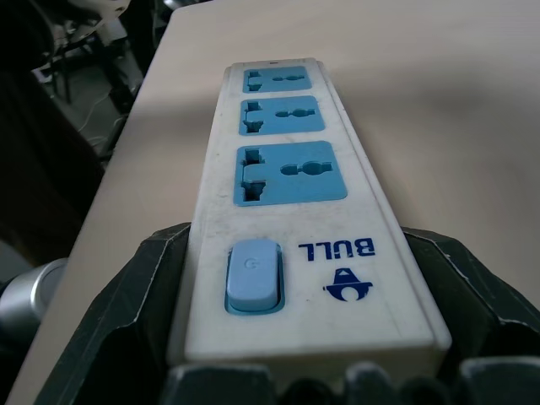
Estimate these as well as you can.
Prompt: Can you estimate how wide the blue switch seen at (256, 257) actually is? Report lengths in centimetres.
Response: 1.1

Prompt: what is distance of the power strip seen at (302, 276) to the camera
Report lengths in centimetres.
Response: 7.1

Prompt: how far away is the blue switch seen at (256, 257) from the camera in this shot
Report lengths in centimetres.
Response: 7.3

